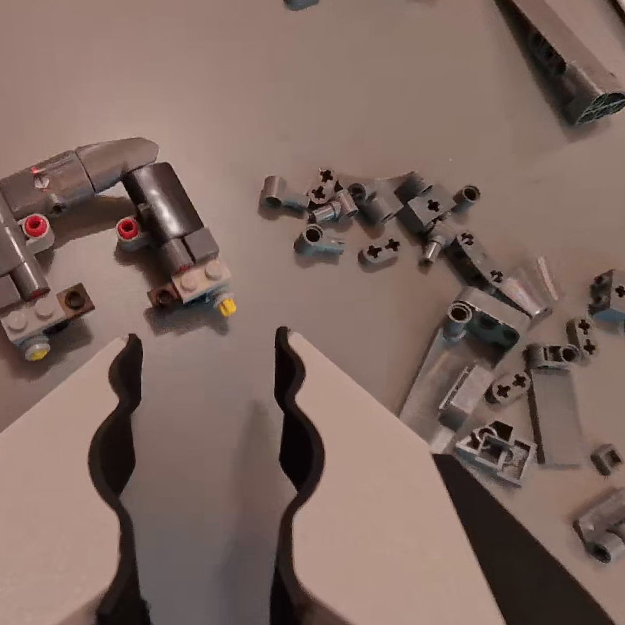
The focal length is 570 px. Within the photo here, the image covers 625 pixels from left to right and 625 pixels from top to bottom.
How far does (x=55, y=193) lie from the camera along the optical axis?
156 millimetres

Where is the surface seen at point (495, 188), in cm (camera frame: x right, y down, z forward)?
(6.2, -4.2, 23.4)

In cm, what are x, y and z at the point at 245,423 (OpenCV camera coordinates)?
(-2.2, 3.4, 16.6)

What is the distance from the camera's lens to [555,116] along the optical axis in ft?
0.85

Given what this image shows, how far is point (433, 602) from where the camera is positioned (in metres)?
0.07

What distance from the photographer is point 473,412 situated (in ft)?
0.64

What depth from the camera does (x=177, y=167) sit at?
0.19 meters

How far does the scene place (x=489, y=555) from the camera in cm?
7.8

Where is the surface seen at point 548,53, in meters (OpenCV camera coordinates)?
(0.085, -0.096, 0.259)

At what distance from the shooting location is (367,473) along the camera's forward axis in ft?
0.29

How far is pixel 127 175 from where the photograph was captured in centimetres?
16.4

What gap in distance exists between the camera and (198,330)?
0.562ft
